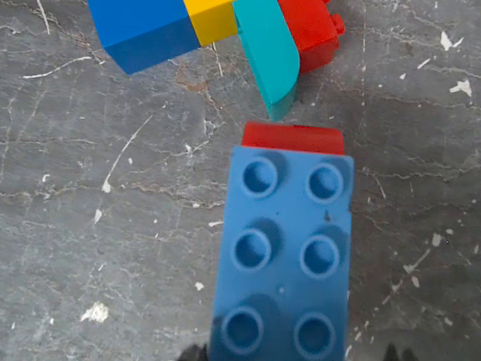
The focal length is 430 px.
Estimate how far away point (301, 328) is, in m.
0.09
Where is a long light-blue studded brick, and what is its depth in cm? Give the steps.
Location: (283, 302)
Endpoints: (215, 287), (348, 294)
Apparent size = √((348 − 215)² + (294 − 287)²) = 133 px
Real size ≈ 2.8 cm
Depth = focal length × real size ÷ apparent size = 430 × 2.8 ÷ 133 = 9.1 cm
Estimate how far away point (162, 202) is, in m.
0.20
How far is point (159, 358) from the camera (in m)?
0.18
